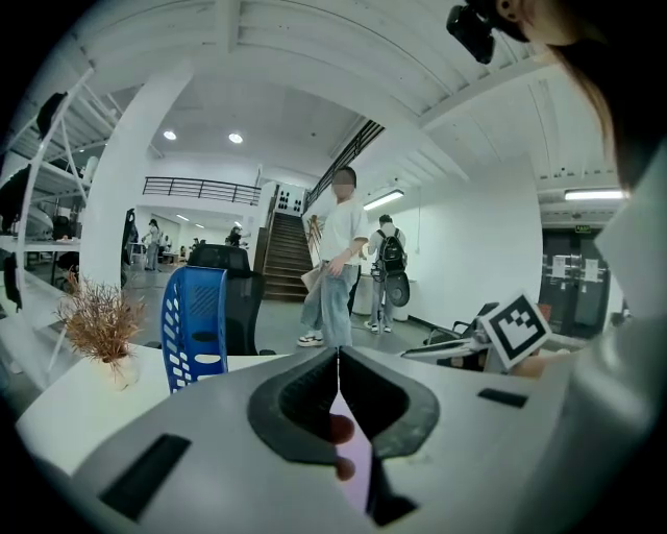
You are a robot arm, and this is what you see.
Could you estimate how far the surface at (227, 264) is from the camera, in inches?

That's 30 in.

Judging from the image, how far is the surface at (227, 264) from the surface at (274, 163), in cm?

That's roughly 686 cm.

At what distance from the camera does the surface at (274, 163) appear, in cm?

I'd say 563 cm.

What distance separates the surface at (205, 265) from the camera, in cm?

70 cm.

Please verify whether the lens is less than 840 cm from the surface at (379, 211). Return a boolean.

True

